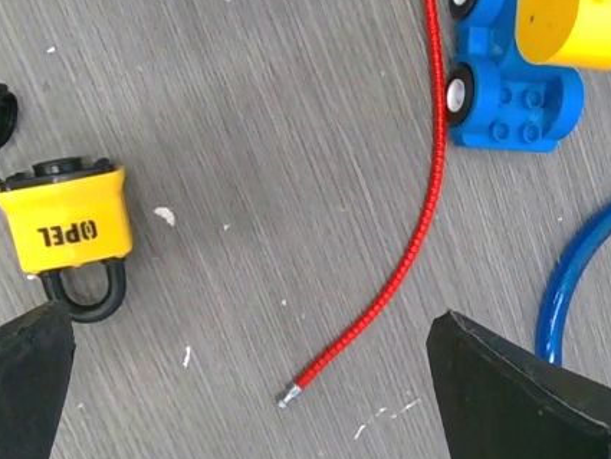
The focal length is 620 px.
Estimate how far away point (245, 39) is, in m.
0.274
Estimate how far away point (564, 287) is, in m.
0.317
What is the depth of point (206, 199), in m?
0.278
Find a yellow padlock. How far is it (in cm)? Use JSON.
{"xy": [62, 203], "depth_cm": 23.7}
